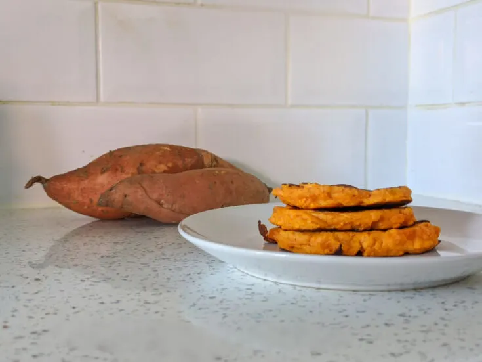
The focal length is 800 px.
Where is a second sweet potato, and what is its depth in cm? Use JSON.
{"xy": [184, 193], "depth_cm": 61.6}
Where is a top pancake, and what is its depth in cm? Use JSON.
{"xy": [341, 196], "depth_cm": 43.7}
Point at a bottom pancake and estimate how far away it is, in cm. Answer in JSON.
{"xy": [357, 240], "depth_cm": 43.0}
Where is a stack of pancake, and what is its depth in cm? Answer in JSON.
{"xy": [347, 222], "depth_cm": 43.2}
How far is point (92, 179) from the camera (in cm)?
64.9
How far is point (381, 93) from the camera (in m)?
0.843
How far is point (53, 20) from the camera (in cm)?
71.8
